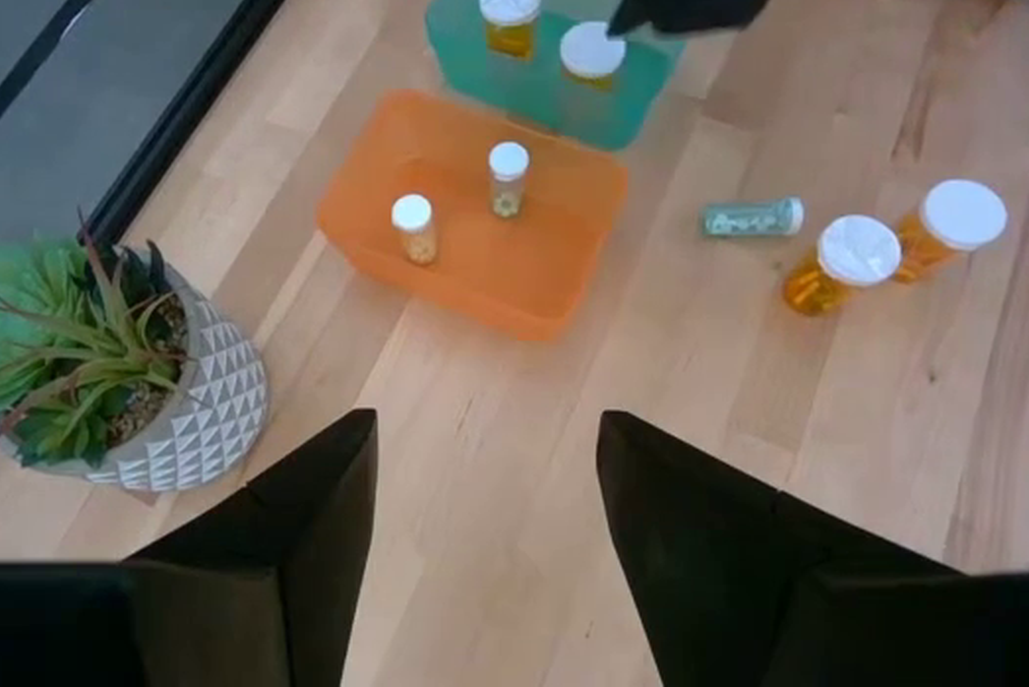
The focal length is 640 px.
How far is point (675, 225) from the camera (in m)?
0.478
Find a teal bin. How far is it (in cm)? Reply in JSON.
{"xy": [516, 85], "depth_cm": 49.1}
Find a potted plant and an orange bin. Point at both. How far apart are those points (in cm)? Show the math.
Potted plant: at (101, 363), depth ≈ 30.8 cm
Orange bin: at (508, 274), depth ≈ 47.6 cm
Offset across the image ≈ 22.7 cm
Depth offset = 47.6 − 30.8 = 16.8 cm
Distance = √(offset across the image² + depth offset²) = √(22.7² + 16.8²) = 28.2 cm
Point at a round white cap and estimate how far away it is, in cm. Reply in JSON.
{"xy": [858, 245], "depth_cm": 38.8}
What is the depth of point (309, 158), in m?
0.527
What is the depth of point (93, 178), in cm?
158.6
